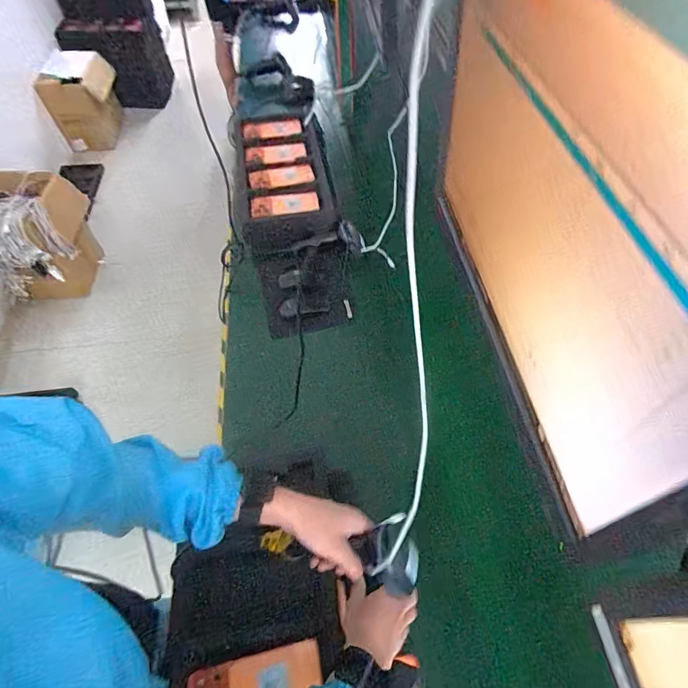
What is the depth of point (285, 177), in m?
1.022
